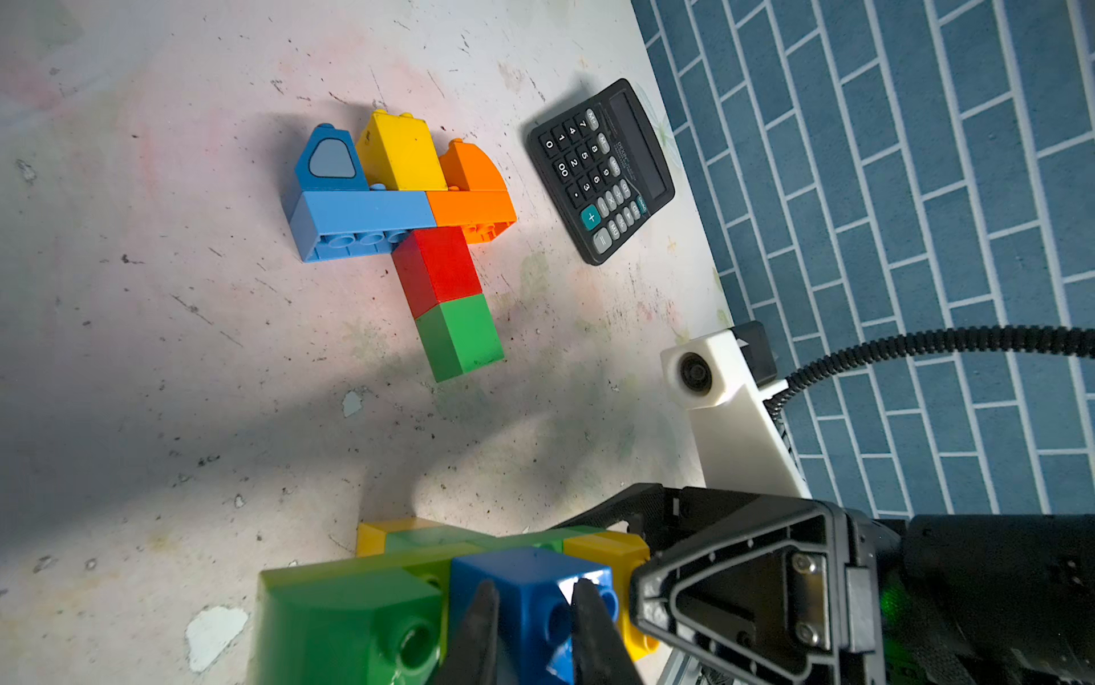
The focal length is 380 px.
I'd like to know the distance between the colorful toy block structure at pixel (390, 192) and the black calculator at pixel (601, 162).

Going straight from the colorful toy block structure at pixel (390, 192) to the black calculator at pixel (601, 162) covers 22.8 centimetres.

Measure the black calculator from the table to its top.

As it sits, the black calculator is 3.8 centimetres tall.

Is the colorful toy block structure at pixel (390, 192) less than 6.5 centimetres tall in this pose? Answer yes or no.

Yes.

